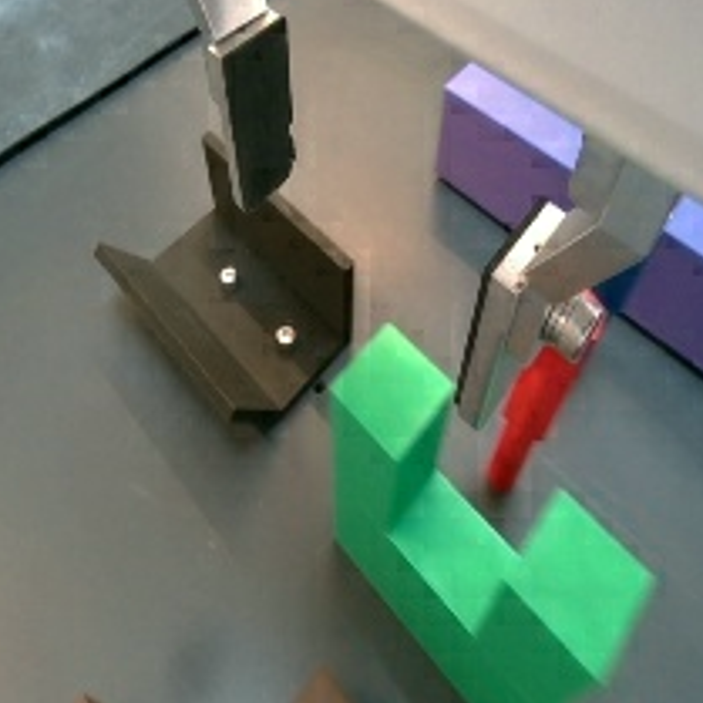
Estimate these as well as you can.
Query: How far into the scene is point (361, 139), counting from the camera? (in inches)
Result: About 15.4 in from the camera.
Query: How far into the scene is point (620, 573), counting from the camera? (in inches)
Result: About 5.8 in from the camera.
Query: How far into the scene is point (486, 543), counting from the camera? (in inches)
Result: About 7.8 in from the camera.
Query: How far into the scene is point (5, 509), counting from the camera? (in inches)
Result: About 10.1 in from the camera.
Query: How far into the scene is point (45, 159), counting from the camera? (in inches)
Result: About 15.0 in from the camera.
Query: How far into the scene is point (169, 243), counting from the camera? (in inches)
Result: About 13.5 in from the camera.
